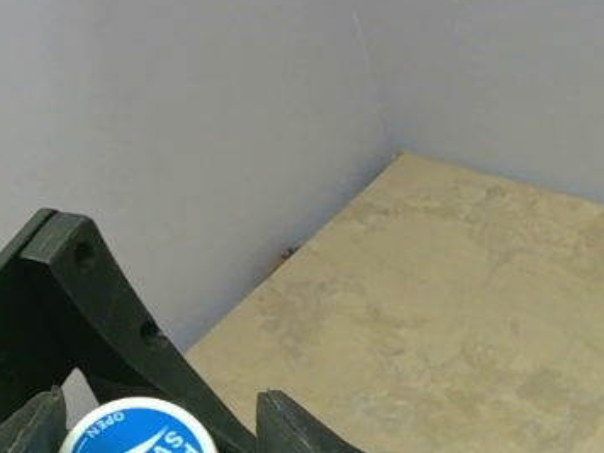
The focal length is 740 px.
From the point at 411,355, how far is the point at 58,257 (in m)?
0.600

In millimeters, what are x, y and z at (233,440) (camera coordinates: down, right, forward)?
(62, -20, 213)

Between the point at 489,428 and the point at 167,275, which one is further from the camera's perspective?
the point at 167,275

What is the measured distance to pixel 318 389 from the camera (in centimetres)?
75.3

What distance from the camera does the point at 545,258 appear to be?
31.71 inches

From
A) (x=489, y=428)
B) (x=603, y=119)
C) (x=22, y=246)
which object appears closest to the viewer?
(x=22, y=246)

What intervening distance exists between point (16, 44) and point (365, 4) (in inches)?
16.93

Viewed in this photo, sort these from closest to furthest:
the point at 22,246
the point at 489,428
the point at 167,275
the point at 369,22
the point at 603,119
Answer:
the point at 22,246 < the point at 489,428 < the point at 603,119 < the point at 167,275 < the point at 369,22

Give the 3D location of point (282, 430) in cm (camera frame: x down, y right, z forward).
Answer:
(3.2, -0.3, 11.7)

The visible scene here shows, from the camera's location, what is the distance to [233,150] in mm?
845

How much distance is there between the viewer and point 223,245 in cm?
87.9

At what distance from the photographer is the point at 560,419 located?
2.168ft

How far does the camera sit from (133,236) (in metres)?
0.788

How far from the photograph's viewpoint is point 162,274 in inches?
32.67

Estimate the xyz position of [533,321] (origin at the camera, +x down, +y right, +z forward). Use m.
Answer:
(0.091, 0.215, 0.748)

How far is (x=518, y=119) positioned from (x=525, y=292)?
19.7cm

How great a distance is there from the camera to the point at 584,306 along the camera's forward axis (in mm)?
747

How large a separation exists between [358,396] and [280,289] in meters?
0.190

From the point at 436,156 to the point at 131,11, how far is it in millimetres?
450

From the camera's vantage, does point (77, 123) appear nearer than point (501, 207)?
Yes

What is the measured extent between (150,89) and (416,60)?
1.078ft

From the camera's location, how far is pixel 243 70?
2.698 feet

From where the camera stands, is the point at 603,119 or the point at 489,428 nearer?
the point at 489,428
